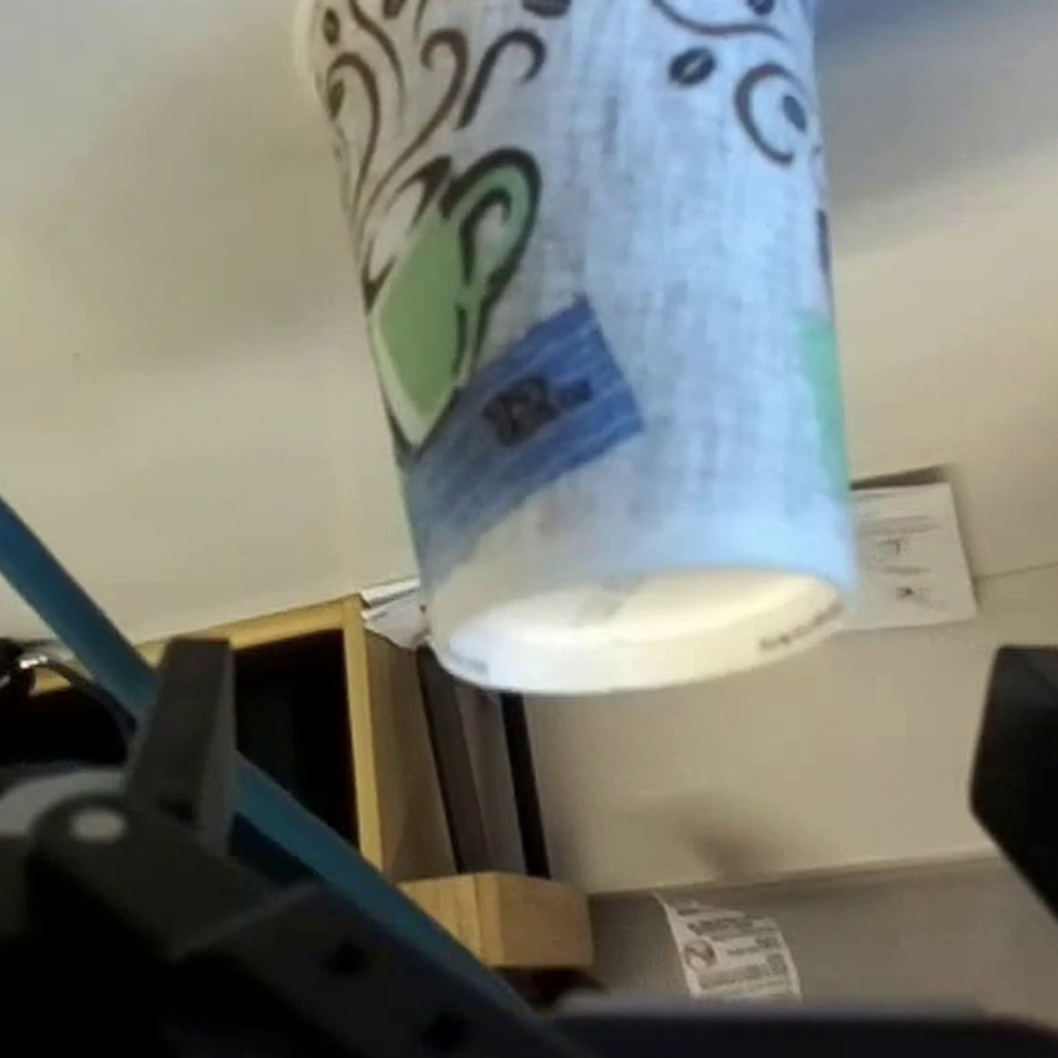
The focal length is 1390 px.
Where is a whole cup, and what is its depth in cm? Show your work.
Pixel: (595, 270)
Opposite edges: (360, 282), (828, 257)
Size in the image = sqrt((828 - 360)**2 + (282 - 257)**2) = 469 px
Actual size ~ 7.3 cm
Depth = focal length * actual size / size in the image = 1390 * 7.3 / 469 = 21.6 cm
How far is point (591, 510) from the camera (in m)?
0.197
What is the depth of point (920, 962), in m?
0.517
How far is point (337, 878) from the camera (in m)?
0.293
